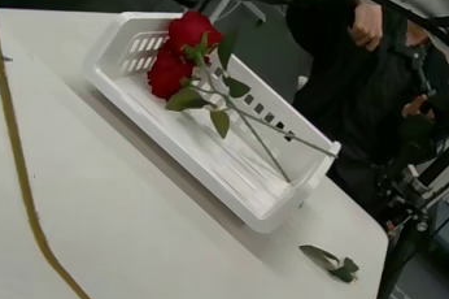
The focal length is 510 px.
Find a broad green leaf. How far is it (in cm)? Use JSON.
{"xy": [222, 121], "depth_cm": 87.8}
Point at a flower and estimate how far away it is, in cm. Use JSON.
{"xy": [165, 76], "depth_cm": 82.8}
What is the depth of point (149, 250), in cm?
58.0
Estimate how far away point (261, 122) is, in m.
0.931
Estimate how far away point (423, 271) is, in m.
3.285
